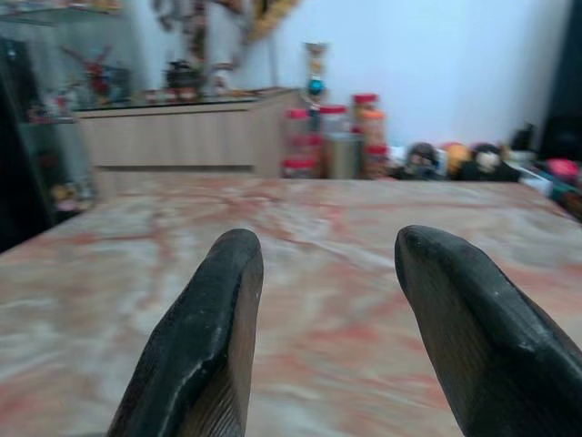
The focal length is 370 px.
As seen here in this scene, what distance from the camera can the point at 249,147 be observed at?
0.966m

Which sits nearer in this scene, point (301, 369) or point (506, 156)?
point (301, 369)

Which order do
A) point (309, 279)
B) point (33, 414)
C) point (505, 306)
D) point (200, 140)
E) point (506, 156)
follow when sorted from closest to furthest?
point (505, 306) → point (33, 414) → point (309, 279) → point (200, 140) → point (506, 156)

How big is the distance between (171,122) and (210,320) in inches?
40.11

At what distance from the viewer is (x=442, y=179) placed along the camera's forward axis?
1.282 meters

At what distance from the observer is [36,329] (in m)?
0.394

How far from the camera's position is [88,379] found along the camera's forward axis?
1.067ft

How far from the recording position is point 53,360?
1.144 feet

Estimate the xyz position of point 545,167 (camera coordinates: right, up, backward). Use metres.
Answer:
(0.777, 0.151, -1.113)

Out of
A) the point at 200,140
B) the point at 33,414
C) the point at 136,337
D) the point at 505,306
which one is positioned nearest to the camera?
the point at 505,306

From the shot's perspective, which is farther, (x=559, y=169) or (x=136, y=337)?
(x=559, y=169)

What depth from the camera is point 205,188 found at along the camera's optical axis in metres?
0.839

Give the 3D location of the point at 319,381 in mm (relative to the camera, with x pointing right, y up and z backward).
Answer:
(23, -140, -308)

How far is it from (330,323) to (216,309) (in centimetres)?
33.1

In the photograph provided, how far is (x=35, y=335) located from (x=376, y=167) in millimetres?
1070

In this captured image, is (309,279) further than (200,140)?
No

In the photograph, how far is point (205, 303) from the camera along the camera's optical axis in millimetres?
65

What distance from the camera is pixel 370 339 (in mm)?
352

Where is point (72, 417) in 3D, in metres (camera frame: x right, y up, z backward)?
(-0.178, -0.162, -0.291)

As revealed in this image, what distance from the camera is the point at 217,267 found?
0.075 meters

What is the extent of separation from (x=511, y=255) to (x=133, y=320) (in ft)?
1.577

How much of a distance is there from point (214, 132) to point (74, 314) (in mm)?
652

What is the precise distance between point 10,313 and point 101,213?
366 millimetres
